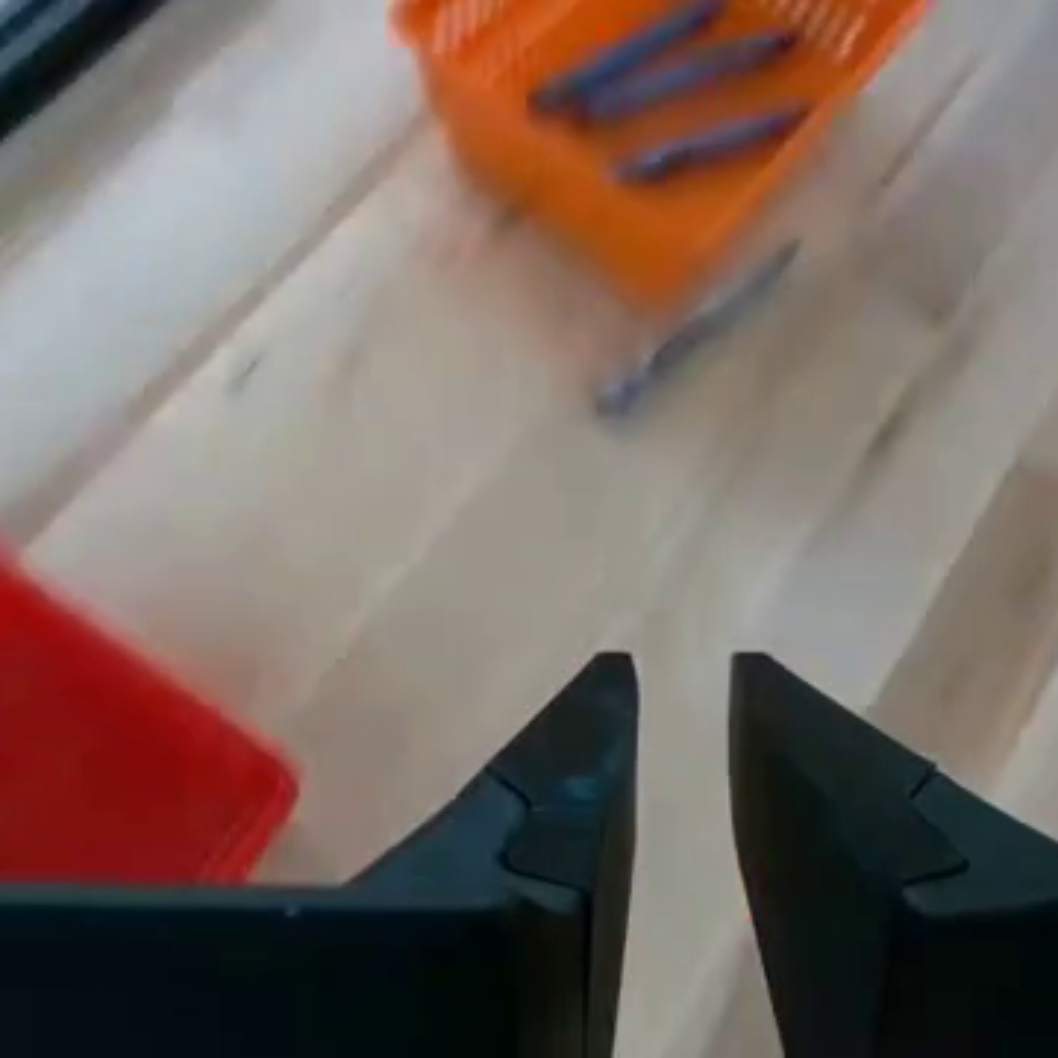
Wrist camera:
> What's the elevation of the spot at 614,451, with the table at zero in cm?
0.0cm
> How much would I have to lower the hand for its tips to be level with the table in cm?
16.7cm
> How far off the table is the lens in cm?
27.5cm
